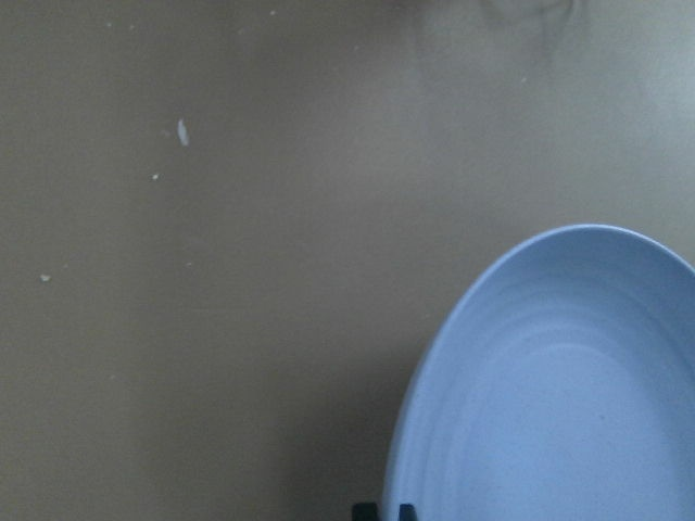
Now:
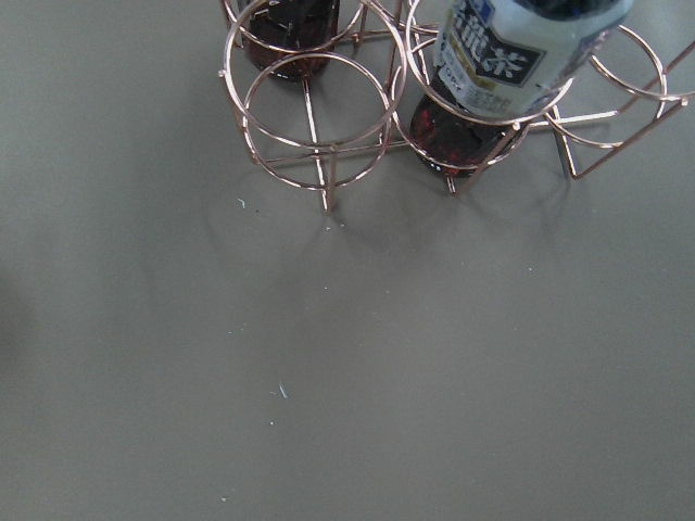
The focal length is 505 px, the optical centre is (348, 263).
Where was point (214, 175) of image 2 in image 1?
out of view
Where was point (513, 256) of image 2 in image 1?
[506, 61]
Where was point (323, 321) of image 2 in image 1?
[258, 59]
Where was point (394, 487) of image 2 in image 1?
[329, 310]
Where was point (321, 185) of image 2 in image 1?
out of view
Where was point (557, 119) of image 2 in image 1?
out of view
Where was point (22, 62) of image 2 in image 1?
out of view
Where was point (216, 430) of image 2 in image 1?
[51, 168]
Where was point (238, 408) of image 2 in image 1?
[98, 144]
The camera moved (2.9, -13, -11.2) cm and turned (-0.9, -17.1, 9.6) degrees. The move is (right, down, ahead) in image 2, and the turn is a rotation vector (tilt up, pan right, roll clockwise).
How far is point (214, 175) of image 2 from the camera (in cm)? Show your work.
Same point in image 1: out of view, so can't triangulate
Estimated depth ≈ 35.0 cm
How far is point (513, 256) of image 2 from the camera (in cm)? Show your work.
Same point in image 1: (506, 61)
Lens distortion: small
Corrected for the turn = (506, 61) rotated by (0.9, 17.1, -9.6) degrees = (650, -19)
Disparity in y = -19 - 256 = -275 px
Pixels from centre = -19 - 263 = -282 px
Depth = (focal length · move down - pixels from centre · move ahead) / disparity = (505 · (-13) - (-282) · (-11.2)) / (-275) = (-6565 - 3158.4) / (-275) = -9723.4 / (-275) = 35.4 cm
